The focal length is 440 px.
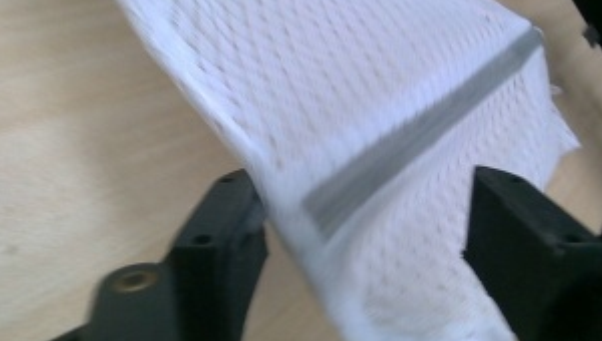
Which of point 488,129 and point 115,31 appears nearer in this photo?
point 115,31

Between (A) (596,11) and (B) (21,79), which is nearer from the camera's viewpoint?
(B) (21,79)

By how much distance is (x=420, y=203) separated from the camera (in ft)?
0.613

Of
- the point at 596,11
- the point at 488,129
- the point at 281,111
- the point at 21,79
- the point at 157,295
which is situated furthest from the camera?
the point at 596,11

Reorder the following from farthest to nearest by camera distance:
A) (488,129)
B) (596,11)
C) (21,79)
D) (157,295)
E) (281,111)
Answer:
(596,11) → (488,129) → (281,111) → (21,79) → (157,295)

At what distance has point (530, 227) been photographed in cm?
7.4

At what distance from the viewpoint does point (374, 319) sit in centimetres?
15.1

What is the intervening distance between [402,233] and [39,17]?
0.145 metres

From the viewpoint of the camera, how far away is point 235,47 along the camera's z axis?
6.41 inches

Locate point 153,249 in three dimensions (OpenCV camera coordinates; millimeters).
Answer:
(-43, 23, 130)

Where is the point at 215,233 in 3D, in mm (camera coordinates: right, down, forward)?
(-14, 11, 74)

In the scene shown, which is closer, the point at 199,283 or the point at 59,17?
the point at 199,283

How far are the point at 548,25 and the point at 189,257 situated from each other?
456 mm

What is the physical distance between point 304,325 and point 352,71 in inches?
4.22

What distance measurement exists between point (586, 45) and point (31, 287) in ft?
1.808

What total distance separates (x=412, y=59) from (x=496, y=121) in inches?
3.12

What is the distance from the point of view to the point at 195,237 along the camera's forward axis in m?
0.073

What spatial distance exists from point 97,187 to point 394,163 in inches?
4.43

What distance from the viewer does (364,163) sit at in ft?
0.565

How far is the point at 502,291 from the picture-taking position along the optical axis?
0.083 meters

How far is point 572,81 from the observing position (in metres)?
0.399

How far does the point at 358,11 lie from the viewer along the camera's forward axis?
8.21 inches

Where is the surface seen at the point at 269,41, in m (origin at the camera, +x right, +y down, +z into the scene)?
(-0.012, -0.051, 0.173)
